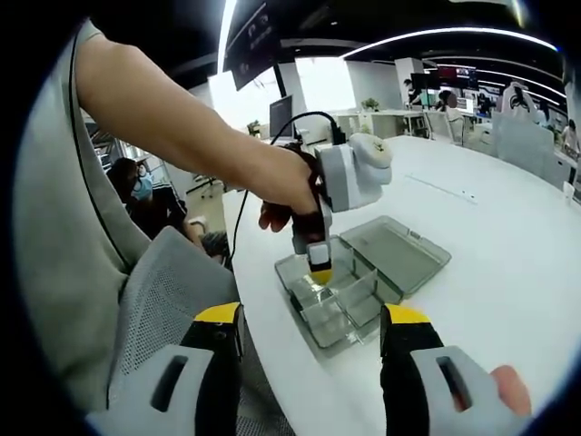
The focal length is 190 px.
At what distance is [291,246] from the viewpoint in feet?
1.297

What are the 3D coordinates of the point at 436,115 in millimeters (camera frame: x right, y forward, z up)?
(1457, 1529, 1173)

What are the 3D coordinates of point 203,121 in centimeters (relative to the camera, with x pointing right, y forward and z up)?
(-8.8, 13.1, 8.5)

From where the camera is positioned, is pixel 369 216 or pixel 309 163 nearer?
pixel 309 163

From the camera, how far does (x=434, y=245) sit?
264 mm

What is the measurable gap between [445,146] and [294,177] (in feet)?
3.492

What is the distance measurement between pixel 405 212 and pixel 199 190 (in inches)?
170.75

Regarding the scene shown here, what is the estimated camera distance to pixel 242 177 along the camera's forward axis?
16.0cm

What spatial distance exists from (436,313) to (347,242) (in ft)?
0.595

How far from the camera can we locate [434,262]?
0.247 m

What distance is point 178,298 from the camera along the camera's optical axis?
0.223m

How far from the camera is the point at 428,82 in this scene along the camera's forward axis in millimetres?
2472

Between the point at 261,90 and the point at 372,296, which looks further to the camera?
the point at 261,90

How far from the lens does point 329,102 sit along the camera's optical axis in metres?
4.379

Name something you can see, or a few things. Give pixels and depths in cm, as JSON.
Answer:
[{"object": "box", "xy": [313, 318], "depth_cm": 22.0}]

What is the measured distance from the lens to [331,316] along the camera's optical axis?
24.1 centimetres

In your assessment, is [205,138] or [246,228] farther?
[246,228]

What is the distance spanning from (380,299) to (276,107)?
42.87 inches
